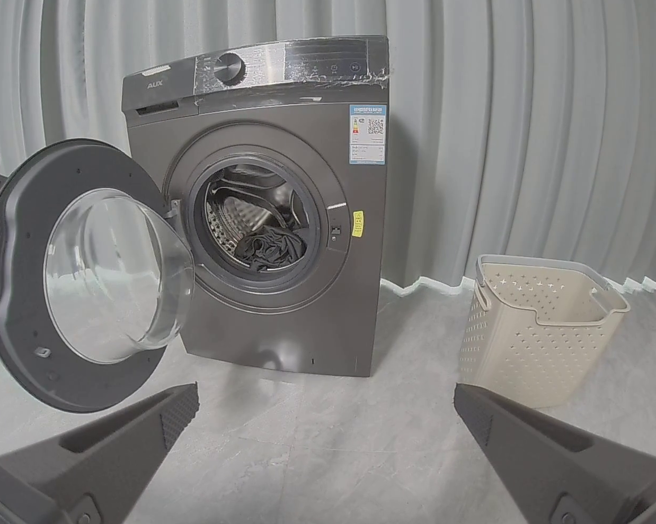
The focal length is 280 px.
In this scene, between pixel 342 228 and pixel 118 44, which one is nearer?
pixel 342 228

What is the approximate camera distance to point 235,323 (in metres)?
0.729

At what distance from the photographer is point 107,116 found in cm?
95.3

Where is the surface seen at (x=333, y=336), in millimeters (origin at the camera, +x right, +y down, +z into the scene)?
(13, 196, 705)

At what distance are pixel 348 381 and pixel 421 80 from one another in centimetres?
102.4

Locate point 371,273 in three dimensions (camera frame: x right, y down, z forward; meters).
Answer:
(0.097, 0.027, 0.606)

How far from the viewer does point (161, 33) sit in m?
0.775

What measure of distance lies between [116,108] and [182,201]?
0.871 metres

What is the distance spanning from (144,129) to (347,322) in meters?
0.671

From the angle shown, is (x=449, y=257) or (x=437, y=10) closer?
(x=437, y=10)

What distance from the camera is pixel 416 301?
1.140 m

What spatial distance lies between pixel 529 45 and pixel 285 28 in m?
0.903

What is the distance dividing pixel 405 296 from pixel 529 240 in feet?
2.012

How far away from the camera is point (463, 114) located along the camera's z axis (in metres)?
0.863

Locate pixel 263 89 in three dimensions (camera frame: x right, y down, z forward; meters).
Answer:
(-0.120, -0.322, 0.448)

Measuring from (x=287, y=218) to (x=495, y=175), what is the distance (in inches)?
32.32

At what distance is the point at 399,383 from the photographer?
30.15 inches

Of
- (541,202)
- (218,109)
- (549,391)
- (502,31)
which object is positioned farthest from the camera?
(541,202)

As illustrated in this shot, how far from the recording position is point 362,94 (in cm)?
44.0

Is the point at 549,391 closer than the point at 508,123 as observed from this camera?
Yes

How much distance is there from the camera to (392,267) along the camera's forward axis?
3.786 feet

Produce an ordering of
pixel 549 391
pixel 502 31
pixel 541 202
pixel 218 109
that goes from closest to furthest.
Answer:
pixel 218 109 → pixel 549 391 → pixel 502 31 → pixel 541 202

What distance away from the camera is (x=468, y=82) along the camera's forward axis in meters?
0.802
